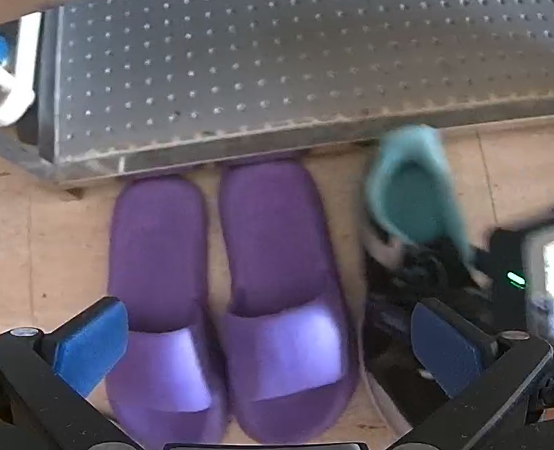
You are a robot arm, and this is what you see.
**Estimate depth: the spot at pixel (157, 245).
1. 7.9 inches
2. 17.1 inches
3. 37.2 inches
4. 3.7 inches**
2.

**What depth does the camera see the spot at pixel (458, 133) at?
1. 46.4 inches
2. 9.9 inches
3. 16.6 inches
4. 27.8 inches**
3.

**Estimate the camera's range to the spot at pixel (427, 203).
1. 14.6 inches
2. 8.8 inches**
1.

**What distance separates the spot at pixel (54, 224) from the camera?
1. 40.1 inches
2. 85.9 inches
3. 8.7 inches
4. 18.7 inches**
4.

